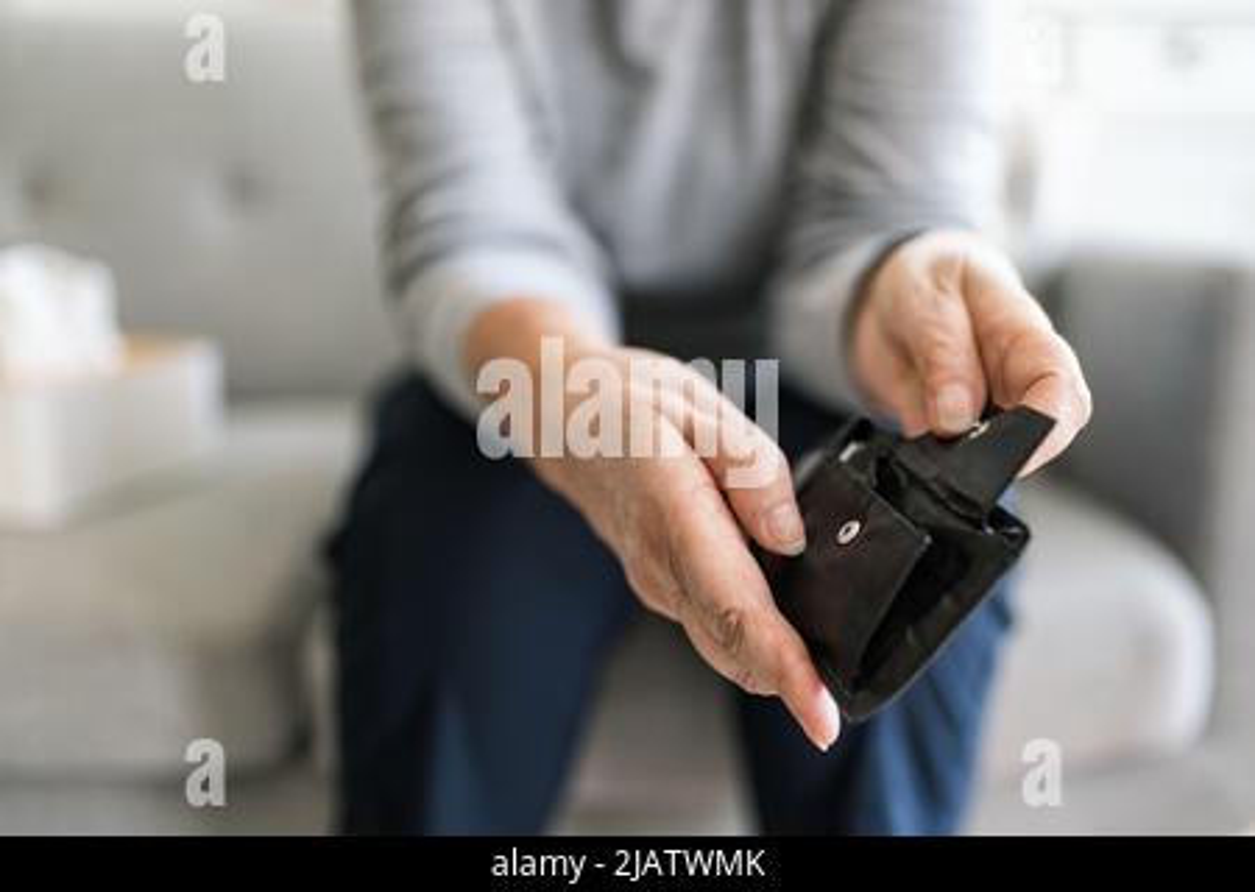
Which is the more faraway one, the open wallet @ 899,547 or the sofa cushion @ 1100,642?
The sofa cushion is farther.
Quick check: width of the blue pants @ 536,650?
It's about 35.3 cm across.
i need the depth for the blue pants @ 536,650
I'd say 94.5 cm.
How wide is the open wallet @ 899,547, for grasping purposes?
roughly 8.9 cm
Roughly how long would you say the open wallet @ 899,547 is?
Looks like 13.2 cm.
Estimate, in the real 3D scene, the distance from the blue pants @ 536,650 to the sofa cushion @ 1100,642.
About 35.2 cm, straight-line.
